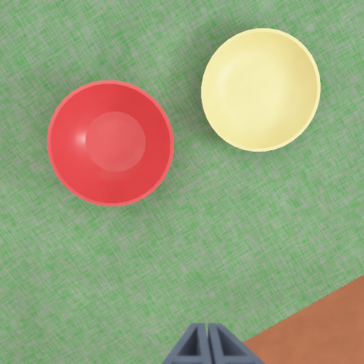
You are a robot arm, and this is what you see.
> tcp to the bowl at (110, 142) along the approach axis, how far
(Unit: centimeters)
27.1 centimeters
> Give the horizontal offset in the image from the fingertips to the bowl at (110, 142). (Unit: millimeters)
73 millimeters to the left
